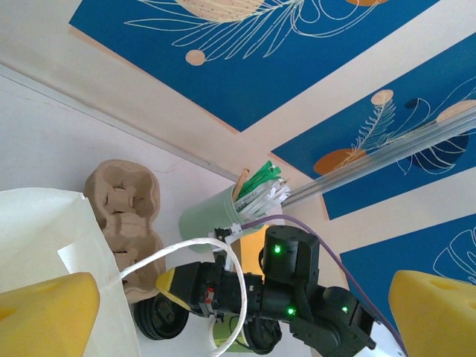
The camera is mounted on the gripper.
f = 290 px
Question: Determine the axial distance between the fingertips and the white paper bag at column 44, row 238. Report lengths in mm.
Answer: 127

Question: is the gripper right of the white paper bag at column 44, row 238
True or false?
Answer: true

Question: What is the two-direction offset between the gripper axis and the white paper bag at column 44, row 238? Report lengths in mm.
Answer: left by 165 / down by 79

